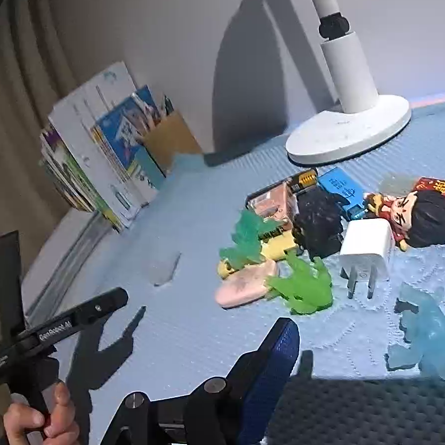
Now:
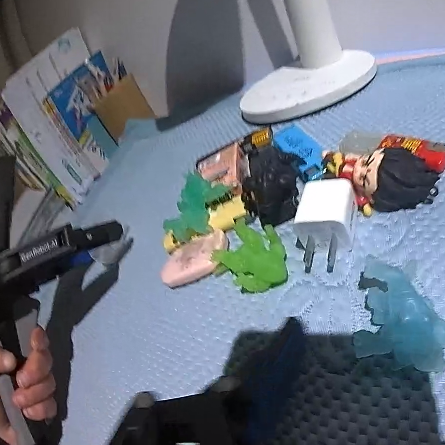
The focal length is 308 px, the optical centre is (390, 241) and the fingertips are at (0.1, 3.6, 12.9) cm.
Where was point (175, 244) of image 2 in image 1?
[229, 270]
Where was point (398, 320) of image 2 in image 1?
[426, 336]
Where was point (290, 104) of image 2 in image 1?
[333, 147]
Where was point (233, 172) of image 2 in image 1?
[284, 209]
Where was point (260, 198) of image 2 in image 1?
[309, 233]
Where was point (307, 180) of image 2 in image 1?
[350, 218]
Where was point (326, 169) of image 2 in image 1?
[367, 209]
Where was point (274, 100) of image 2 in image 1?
[318, 143]
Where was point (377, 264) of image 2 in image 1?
[410, 290]
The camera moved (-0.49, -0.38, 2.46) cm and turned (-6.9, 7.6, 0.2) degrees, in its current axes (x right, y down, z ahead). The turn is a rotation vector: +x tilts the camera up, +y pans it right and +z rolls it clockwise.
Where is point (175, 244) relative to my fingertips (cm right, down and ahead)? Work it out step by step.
In image 1: (229, 270)
Lens distortion: too large to triangulate
Depth ≈ 18.2 cm
Right of the camera ≈ -15.5 cm
Down from the camera ≈ 0.2 cm
Offset = (right, down, depth) - fingertips = (-15.5, 0.2, 18.2) - (0.1, 3.6, 12.9) = (-15.6, -3.4, 5.3) cm
Between the fingers? no
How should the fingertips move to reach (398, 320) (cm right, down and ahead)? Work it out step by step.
In image 1: (426, 336)
Lens distortion: too large to triangulate
Depth ≈ 12.4 cm
Right of the camera = (x - centre x) * depth / focal length = (398 - 390) * 12.4 / 308 = 0.3 cm
Down from the camera = (y - centre y) * depth / focal length = (320 - 241) * 12.4 / 308 = 3.2 cm
Offset = (right, down, depth) - fingertips = (0.3, 3.2, 12.4) - (0.1, 3.6, 12.9) = (0.2, -0.4, -0.5) cm
Between the fingers? yes
